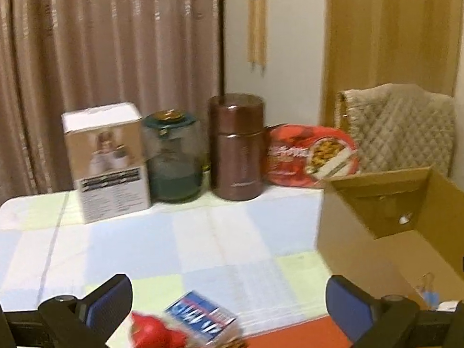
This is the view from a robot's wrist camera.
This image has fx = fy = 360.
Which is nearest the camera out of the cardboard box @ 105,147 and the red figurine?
The red figurine.

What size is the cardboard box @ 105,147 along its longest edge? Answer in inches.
8.1 inches.

